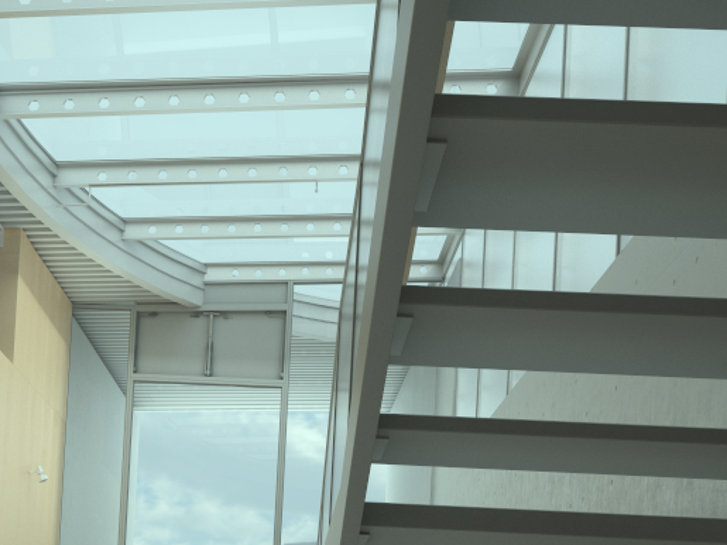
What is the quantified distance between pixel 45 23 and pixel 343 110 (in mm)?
2920

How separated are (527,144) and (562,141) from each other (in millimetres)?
58

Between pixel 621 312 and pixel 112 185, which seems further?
pixel 112 185

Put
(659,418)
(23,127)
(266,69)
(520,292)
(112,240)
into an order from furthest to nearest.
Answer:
(112,240)
(23,127)
(266,69)
(659,418)
(520,292)

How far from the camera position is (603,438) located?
298 cm

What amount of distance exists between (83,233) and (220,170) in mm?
1655

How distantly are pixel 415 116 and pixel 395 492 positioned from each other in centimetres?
1350

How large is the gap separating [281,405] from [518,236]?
5.65 metres

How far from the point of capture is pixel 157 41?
10.4 m

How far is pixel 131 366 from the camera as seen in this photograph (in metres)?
15.5

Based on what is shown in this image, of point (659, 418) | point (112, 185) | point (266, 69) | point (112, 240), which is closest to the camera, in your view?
point (659, 418)

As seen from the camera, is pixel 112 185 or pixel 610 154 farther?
pixel 112 185

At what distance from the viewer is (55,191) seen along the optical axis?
12.6 meters

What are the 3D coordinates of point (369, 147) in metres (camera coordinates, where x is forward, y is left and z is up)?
(3.52, -0.01, 0.32)

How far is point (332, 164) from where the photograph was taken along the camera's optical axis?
42.1 ft

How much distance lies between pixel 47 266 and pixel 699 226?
1249cm

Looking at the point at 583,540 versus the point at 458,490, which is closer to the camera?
the point at 583,540

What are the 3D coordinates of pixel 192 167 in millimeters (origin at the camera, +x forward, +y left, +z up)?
(12736, 1720, 1004)

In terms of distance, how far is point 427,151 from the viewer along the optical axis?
88.3 inches

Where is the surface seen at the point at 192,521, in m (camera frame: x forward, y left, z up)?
(14.96, 2.14, -3.04)

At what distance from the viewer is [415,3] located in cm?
188

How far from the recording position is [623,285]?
270 inches

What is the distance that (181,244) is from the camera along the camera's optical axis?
15211 millimetres
